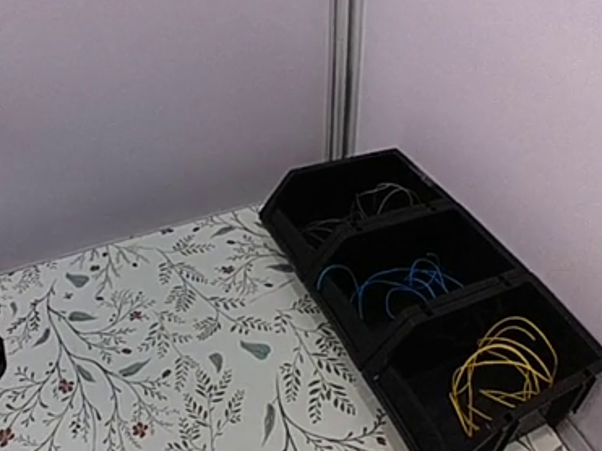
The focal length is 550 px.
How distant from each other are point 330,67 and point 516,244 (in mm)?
340

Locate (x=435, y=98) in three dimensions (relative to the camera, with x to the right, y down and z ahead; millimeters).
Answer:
(144, -136, 569)

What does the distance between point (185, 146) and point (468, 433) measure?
0.470 metres

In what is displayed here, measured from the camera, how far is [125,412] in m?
0.446

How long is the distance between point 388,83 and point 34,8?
407 millimetres

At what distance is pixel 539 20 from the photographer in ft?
1.340

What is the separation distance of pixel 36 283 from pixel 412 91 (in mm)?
476

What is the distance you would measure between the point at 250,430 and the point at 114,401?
127mm

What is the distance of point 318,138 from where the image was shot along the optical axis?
76.3 centimetres

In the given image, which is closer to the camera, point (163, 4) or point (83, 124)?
point (163, 4)

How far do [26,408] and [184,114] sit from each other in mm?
386

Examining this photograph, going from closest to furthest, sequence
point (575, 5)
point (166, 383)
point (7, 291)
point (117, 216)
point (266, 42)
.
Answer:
point (575, 5) < point (166, 383) < point (7, 291) < point (266, 42) < point (117, 216)

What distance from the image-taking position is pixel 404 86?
61.4cm

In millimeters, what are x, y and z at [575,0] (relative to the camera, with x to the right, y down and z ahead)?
(212, -174, 369)

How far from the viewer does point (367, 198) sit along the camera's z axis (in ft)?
2.165

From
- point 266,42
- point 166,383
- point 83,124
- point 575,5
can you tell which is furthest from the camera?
point 266,42

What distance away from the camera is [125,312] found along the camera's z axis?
54.3 cm

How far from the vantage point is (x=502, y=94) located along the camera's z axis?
478mm

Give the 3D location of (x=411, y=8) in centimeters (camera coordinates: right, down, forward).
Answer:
(12.1, -23.2, 55.9)

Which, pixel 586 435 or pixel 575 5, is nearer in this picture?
pixel 575 5

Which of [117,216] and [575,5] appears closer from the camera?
[575,5]

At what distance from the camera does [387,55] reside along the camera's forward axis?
2.068 feet

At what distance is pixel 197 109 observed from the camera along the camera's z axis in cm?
66.0
